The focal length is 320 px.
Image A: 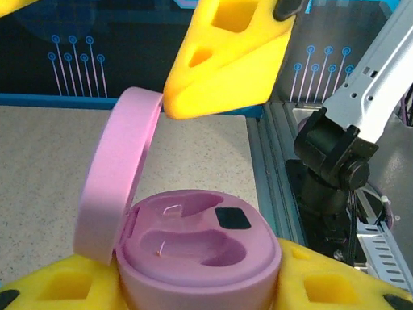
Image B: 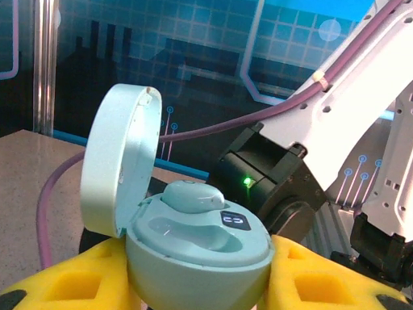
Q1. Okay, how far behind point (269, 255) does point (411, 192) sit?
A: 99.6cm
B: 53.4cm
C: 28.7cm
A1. C

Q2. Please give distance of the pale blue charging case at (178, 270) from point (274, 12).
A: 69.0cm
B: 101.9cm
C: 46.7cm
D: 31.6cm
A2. A

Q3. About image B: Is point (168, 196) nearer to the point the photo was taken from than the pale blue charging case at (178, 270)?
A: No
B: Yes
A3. A

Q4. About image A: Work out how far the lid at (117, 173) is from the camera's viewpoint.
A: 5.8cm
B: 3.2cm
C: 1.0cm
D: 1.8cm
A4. A

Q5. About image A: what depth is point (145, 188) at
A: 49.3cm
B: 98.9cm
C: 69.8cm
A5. A

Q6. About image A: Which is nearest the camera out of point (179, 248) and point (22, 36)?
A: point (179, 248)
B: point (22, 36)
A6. A

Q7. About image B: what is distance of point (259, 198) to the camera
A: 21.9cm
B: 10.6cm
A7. A

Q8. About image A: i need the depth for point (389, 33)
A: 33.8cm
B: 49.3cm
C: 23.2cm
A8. A

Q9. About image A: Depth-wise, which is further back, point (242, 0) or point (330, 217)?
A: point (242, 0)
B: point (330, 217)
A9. B

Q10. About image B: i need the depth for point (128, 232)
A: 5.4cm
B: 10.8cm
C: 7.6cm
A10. C

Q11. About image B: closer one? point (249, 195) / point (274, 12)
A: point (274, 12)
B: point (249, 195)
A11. B

